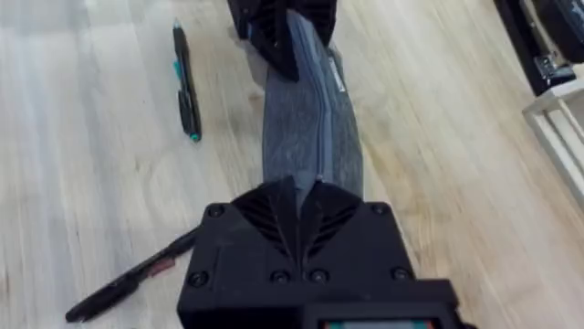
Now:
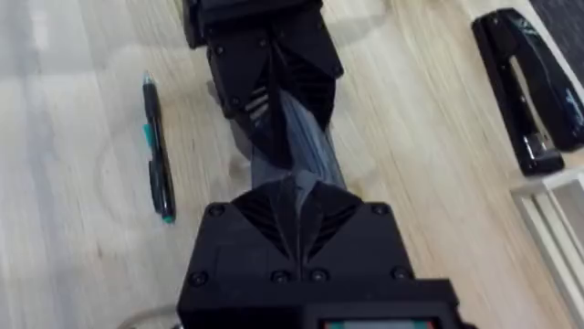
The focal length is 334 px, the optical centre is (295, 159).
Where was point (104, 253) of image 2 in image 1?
[141, 167]
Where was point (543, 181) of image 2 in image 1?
[551, 90]
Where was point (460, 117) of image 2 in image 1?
[468, 46]
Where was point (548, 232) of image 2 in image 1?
[562, 144]
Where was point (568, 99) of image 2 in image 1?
[575, 9]
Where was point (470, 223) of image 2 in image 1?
[480, 140]
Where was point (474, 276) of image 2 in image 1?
[485, 187]
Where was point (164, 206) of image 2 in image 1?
[191, 126]
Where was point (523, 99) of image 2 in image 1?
[533, 24]
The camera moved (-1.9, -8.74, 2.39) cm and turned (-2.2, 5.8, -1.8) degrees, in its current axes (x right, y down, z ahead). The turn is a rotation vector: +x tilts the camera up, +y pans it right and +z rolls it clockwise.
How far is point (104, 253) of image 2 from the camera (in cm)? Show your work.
Match in image 1: (141, 167)
Lens distortion: small
With the camera's turn undone = (141, 167) rotated by (2.2, -5.8, 1.8) degrees = (98, 149)
Shift in y = 149 - 253 = -104 px
Pixels from centre = 149 - 159 = -10 px
Depth = (focal length * move down - pixels from centre * move ahead) / shift = (334 * (-8.74) - (-10) * 2.39) / (-104) = (-2919.16 - (-23.9)) / (-104) = -2895.26 / (-104) = 27.8 cm
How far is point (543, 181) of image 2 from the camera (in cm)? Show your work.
Match in image 1: (551, 90)
Lens distortion: small
With the camera's turn undone = (551, 90) rotated by (2.2, -5.8, 1.8) degrees = (505, 89)
Shift in y = 89 - 181 = -92 px
Pixels from centre = 89 - 159 = -70 px
Depth = (focal length * move down - pixels from centre * move ahead) / shift = (334 * (-8.74) - (-70) * 2.39) / (-92) = (-2919.16 - (-167.3)) / (-92) = -2751.86 / (-92) = 29.9 cm
